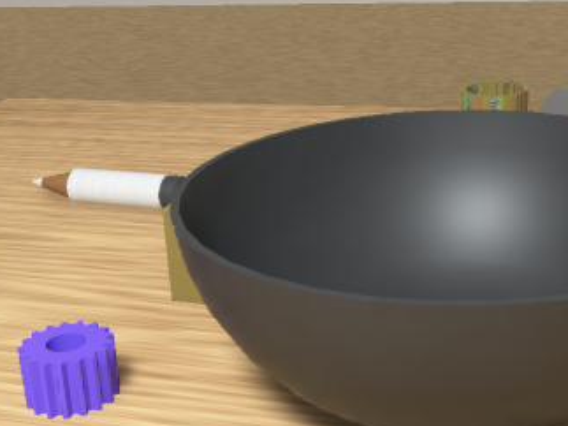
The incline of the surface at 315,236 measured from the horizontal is 57°.
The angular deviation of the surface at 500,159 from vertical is 20°.
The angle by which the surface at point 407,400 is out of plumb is 31°.
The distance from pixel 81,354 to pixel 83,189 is 20.7cm.
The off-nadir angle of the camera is 70°.
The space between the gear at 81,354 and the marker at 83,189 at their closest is 15.7cm.
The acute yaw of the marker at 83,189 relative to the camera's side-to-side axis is 22°.
